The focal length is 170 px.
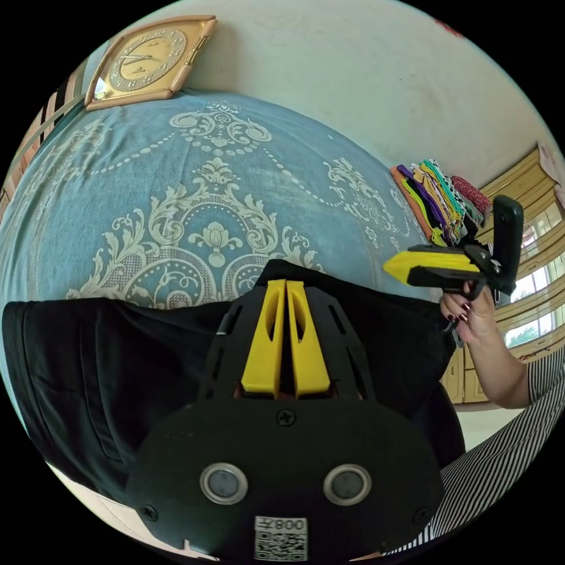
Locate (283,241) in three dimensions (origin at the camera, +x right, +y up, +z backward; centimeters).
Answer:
(0.2, 7.9, -32.8)

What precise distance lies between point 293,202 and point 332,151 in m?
0.493

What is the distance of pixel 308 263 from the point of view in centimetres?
33.6

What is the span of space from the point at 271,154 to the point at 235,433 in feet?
1.860

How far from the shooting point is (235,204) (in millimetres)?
310

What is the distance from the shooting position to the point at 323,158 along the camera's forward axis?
21.24 inches

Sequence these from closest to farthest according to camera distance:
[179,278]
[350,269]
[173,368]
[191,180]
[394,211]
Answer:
[173,368], [179,278], [191,180], [350,269], [394,211]

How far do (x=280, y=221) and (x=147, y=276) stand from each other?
0.265 m

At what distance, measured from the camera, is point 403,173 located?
0.884 metres

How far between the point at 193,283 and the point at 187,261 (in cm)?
3.7

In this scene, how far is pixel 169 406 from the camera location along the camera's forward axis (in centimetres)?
13.5

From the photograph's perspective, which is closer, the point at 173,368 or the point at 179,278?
the point at 173,368

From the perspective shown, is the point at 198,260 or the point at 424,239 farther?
the point at 424,239

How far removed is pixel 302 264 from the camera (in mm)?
329

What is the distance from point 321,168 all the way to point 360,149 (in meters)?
0.683

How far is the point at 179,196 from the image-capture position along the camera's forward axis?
0.263 m

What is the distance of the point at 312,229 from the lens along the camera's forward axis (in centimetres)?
37.5

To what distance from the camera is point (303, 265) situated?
0.329 metres

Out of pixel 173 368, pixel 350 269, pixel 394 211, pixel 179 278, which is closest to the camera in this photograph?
pixel 173 368

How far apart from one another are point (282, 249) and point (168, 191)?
0.814ft

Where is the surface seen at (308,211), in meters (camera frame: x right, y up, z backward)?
(0.062, 0.172, -0.393)

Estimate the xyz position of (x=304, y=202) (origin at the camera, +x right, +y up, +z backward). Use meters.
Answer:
(0.054, 0.197, -0.399)
